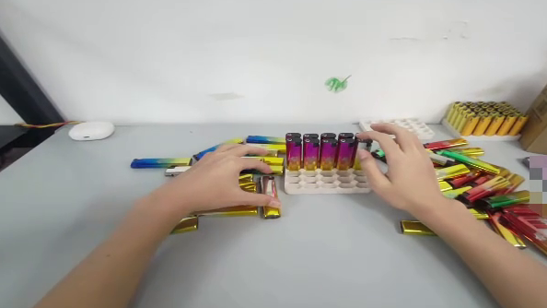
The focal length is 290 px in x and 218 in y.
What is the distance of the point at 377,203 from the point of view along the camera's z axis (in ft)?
1.21

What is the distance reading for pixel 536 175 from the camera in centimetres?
41.0

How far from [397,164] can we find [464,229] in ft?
0.34

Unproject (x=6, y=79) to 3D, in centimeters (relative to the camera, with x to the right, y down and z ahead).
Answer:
(-40.5, -15.5, 50.1)

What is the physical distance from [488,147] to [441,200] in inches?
10.03

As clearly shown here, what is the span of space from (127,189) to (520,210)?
498mm

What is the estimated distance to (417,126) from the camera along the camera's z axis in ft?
1.68

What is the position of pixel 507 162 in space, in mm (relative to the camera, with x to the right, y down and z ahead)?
(375, 20, 427)

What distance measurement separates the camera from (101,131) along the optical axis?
20.93 inches

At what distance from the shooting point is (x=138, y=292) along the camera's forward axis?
0.29m

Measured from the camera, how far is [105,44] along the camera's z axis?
45.2 cm

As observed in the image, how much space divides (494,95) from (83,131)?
28.50 inches

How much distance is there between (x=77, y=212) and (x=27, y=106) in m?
0.31

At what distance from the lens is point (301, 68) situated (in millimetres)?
458

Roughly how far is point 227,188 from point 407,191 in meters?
0.20

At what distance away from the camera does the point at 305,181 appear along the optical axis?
40.4 cm

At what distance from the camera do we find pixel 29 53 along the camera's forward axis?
483 mm

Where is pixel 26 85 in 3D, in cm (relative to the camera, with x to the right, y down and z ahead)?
(-39.0, -14.9, 51.7)
